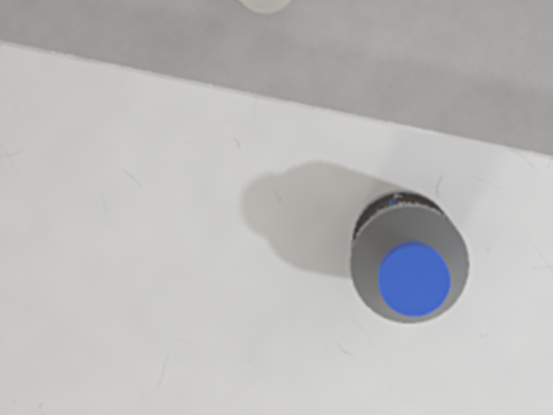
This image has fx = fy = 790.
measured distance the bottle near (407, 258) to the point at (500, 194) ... 12.8 cm
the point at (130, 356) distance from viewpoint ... 46.2 cm
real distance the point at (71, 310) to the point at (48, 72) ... 13.2 cm
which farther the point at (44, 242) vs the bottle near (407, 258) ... the point at (44, 242)
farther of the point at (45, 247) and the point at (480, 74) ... the point at (480, 74)
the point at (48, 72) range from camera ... 44.7 cm
